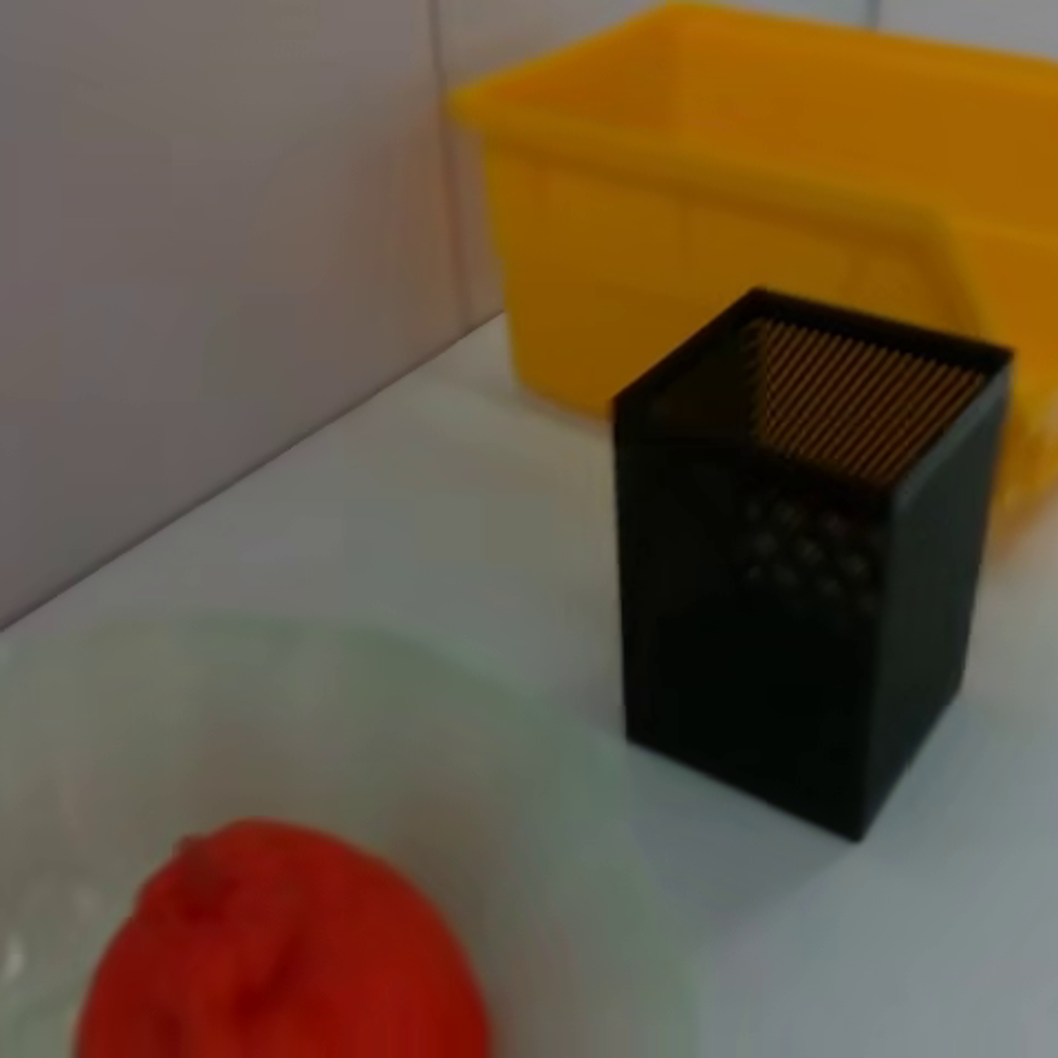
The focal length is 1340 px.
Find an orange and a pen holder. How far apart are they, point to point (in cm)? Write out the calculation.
Orange: at (272, 962), depth ≈ 24.5 cm
Pen holder: at (814, 563), depth ≈ 29.9 cm
Offset in the image plane ≈ 12.8 cm
Depth offset = 29.9 - 24.5 = 5.4 cm
Straight-line distance = √(offset in the image plane² + depth offset²) = √(12.8² + 5.4²) = 13.9 cm
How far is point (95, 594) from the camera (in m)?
0.427
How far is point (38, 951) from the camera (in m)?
0.319
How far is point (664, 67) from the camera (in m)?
0.545
